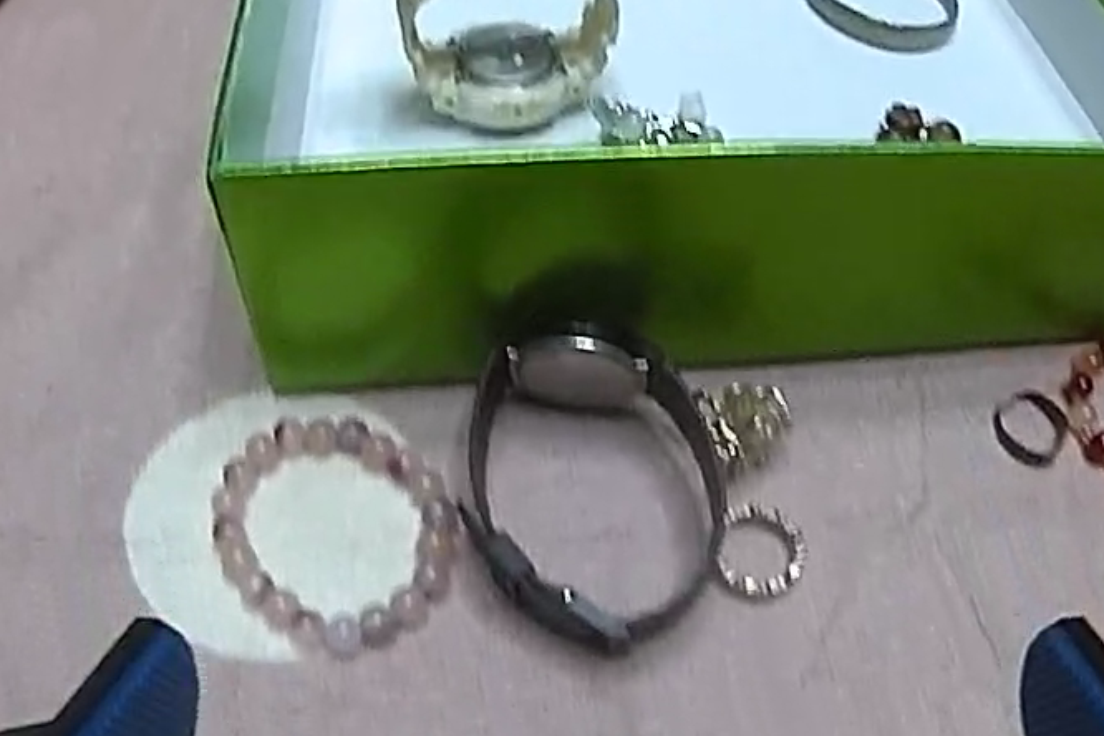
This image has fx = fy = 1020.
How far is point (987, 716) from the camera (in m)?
0.203
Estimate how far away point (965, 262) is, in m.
0.234
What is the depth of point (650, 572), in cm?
22.1
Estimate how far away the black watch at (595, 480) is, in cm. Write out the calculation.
Actual size ≈ 6.8 cm
Edges: (574, 642), (616, 332)
Apparent size = √((616 - 574)² + (642 - 332)²) = 313 px
Depth = focal length × actual size / apparent size = 1020 × 6.8 / 313 = 22.2 cm
